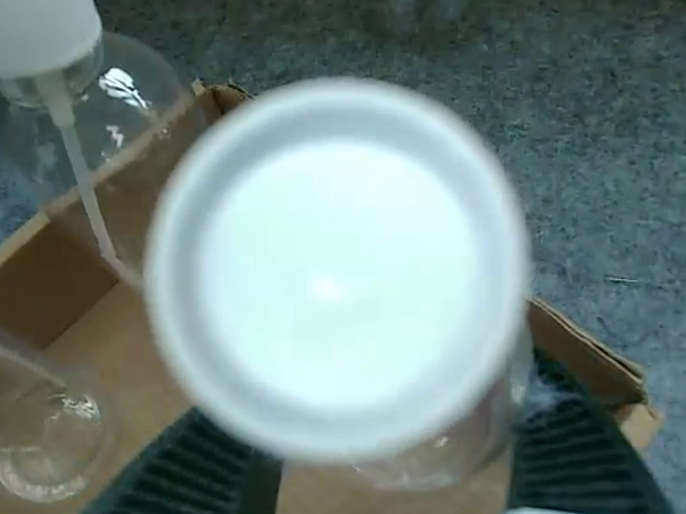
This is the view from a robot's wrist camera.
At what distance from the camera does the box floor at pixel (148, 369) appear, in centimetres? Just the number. 18.6
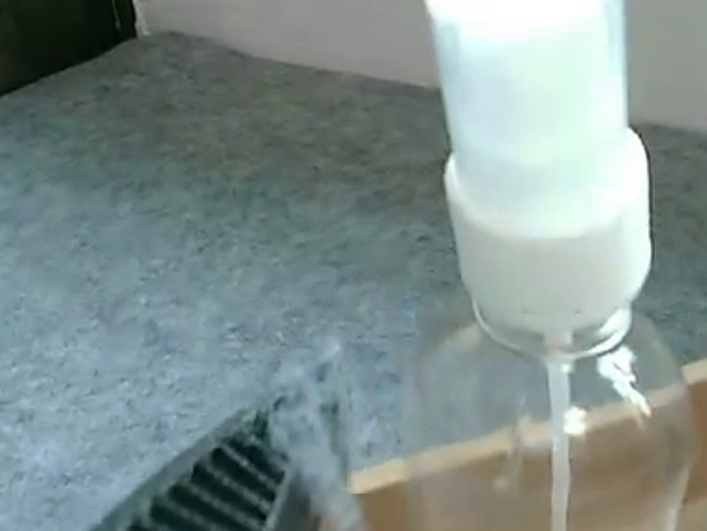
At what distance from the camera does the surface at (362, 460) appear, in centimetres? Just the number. 22.7
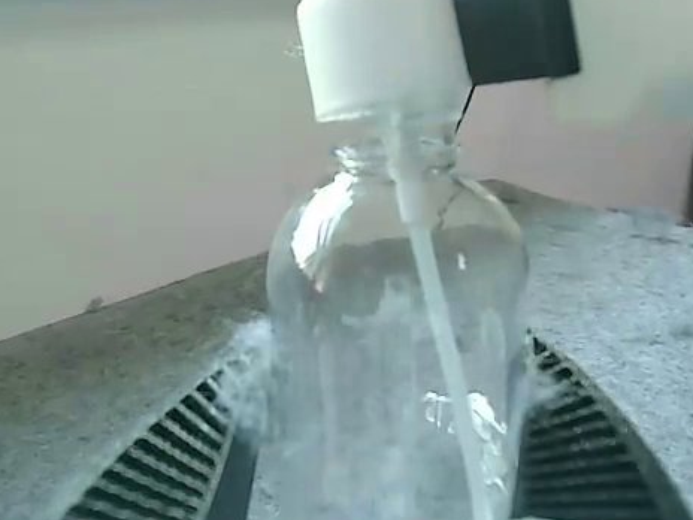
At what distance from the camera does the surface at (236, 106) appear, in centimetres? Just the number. 53.8
